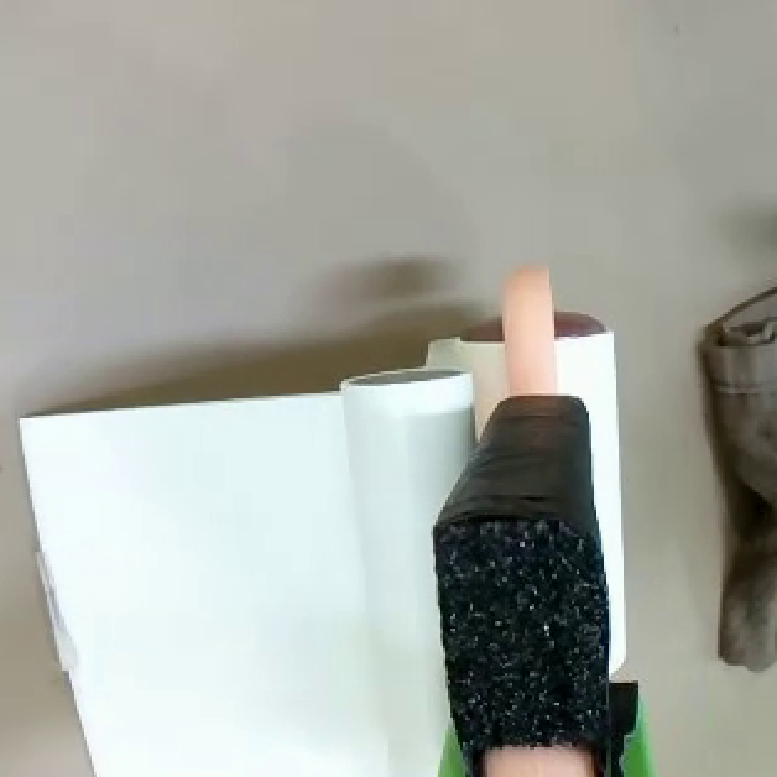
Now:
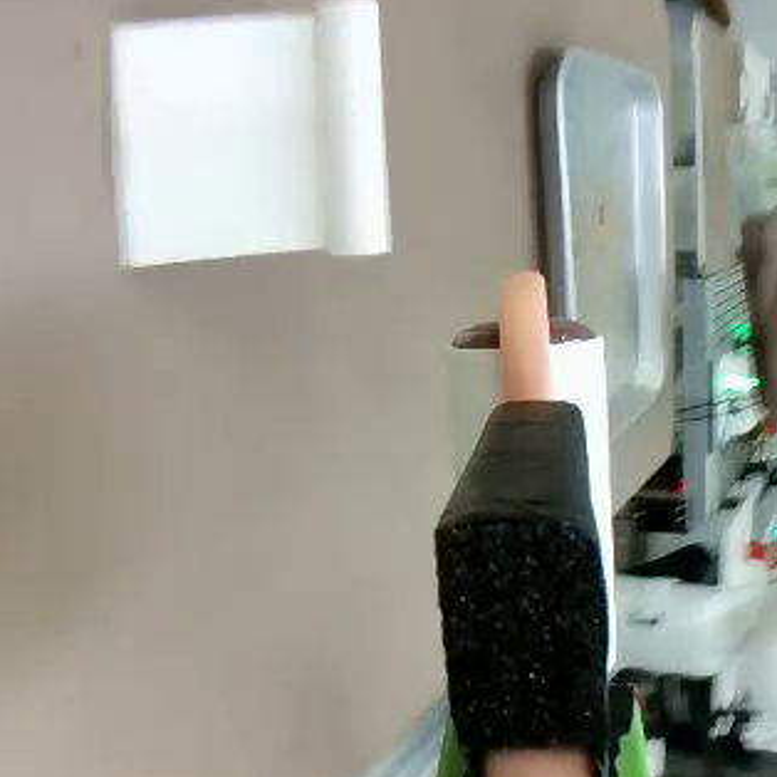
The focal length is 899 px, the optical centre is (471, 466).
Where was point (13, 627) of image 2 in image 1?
out of view
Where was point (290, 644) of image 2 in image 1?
out of view
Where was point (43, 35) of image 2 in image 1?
out of view
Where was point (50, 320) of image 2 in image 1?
out of view
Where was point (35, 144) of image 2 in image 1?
out of view
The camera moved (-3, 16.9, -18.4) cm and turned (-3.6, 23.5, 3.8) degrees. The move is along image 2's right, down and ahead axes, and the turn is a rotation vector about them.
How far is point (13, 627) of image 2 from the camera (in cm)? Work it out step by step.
In image 1: out of view, so can't triangulate
Depth by eye ≈ 31.8 cm
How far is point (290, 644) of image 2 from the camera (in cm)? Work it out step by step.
In image 1: out of view, so can't triangulate
Depth by eye ≈ 47.9 cm
